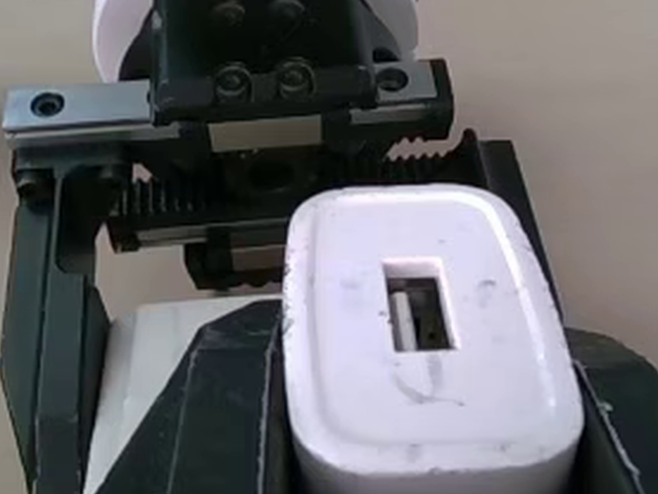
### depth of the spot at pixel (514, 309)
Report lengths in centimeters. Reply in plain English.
The spot at pixel (514, 309) has a depth from the camera of 7.9 centimeters.

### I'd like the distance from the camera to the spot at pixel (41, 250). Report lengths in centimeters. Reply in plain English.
The spot at pixel (41, 250) has a depth from the camera of 14.3 centimeters.

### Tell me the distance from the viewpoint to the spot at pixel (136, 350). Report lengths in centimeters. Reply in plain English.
Seen from the camera, the spot at pixel (136, 350) lies at a depth of 13.7 centimeters.

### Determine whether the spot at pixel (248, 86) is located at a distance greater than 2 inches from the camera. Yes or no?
yes

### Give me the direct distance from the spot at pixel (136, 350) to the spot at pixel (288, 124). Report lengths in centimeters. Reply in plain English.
The distance separating the spot at pixel (136, 350) and the spot at pixel (288, 124) is roughly 4.2 centimeters.

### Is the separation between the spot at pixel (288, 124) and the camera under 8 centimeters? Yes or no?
no

